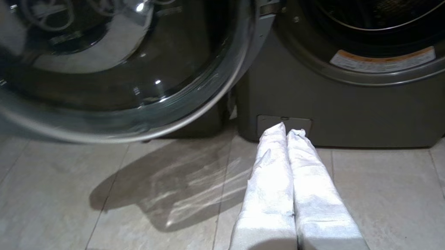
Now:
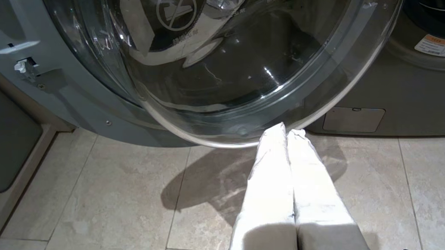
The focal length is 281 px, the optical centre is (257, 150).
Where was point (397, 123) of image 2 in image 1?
[327, 134]
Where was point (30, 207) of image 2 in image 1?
out of view
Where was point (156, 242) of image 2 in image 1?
[76, 243]
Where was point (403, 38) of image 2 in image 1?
[319, 53]
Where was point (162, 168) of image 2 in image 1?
[95, 169]
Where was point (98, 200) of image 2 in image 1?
[23, 198]
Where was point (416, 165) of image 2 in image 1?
[344, 175]
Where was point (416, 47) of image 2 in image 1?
[331, 61]
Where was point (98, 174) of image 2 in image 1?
[28, 173]
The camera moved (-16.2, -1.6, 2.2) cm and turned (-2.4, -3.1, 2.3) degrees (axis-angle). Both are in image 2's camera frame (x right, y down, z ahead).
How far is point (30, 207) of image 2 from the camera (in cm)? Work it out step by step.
Same point in image 1: out of view, so can't triangulate
Estimated depth ≈ 86.0 cm
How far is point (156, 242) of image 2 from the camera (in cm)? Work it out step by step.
Same point in image 1: (76, 243)
Lens distortion: small
Without the rotation = (76, 243) rotated by (2.4, 3.1, -2.3) degrees = (102, 234)
Disparity in x = 102 - 156 = -54 px
Pixels from centre = 102 - 257 = -155 px
Depth = (focal length × move right - pixels from centre × move ahead) / disparity = (281 × (-16.2) - (-155) × 2.2) / (-54) = (-4552.2 - (-341)) / (-54) = -4211.2 / (-54) = 78.0 cm
